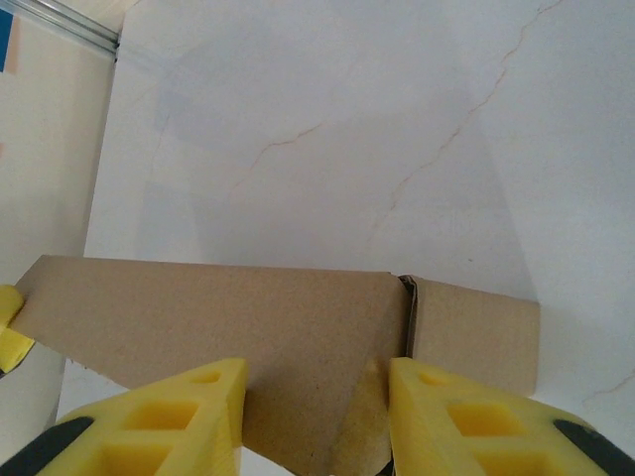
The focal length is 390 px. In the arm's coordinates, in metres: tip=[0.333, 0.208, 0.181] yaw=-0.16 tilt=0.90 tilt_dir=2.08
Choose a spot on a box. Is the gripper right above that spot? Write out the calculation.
Box: pixel (318, 334)
Where the gripper would land: (321, 377)
Offset right in the image ≈ -0.004 m
Offset up in the image ≈ 0.010 m
Image right, in the arm's axes = (cos(yaw), sin(yaw)) = (cos(-0.16), sin(-0.16)) = (0.987, -0.159)
Image up, in the arm's axes = (-sin(yaw), cos(yaw)) = (0.159, 0.987)
Move = offset right × image right + offset up × image up = -0.004 × (0.987, -0.159) + 0.010 × (0.159, 0.987) = (-0.002, 0.011) m
New position = tip + move = (0.333, 0.208) + (-0.002, 0.011) = (0.331, 0.219) m
Length of the move = √((-0.002)² + 0.011²) = 0.011 m
Lined up (within 0.02 m)? 0.011 < 0.02, so yes
